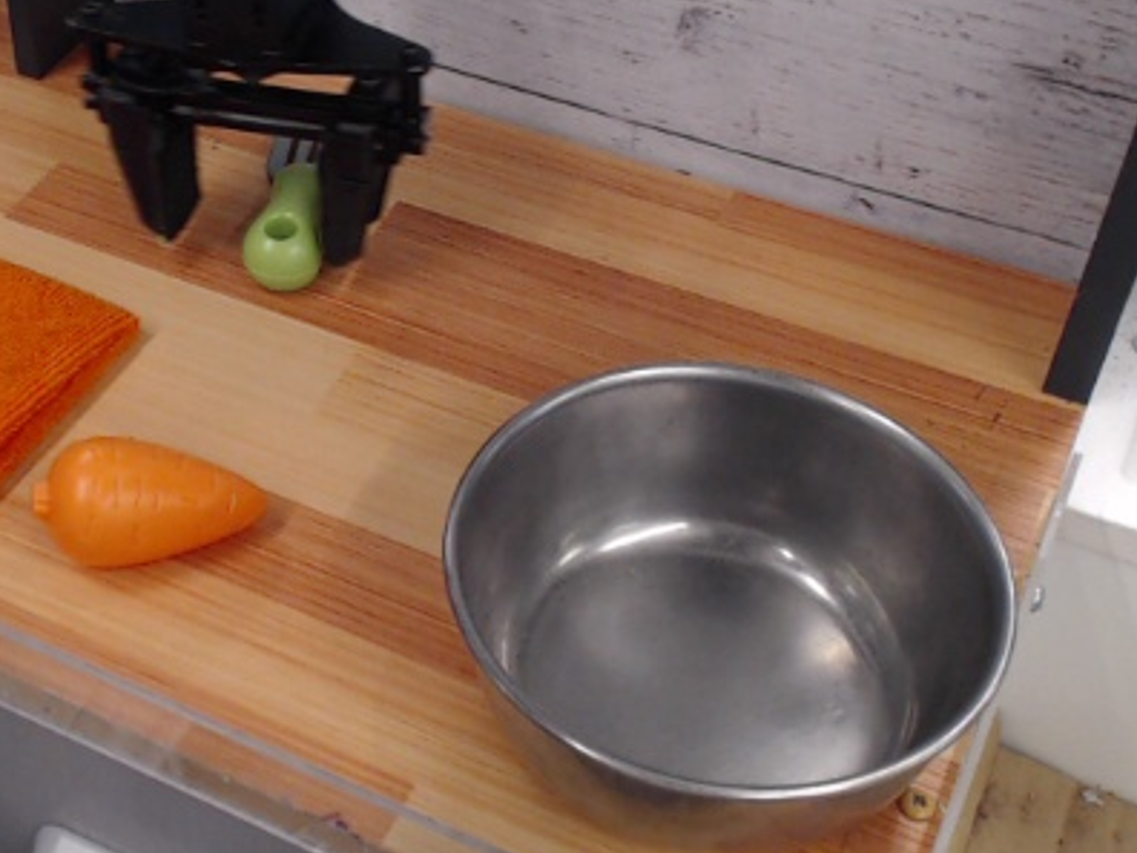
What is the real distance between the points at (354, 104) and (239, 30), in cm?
3.7
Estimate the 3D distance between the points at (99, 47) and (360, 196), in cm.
8.6
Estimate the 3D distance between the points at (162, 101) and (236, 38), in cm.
3.9
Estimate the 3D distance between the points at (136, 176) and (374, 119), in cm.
7.7
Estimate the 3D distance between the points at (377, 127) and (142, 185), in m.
0.08
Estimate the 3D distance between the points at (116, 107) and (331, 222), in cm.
6.8
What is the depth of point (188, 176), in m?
0.52
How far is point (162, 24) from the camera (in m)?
0.48
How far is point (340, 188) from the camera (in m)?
0.48
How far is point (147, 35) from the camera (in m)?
0.48
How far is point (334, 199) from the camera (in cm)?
48.6
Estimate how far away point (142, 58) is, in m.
0.49
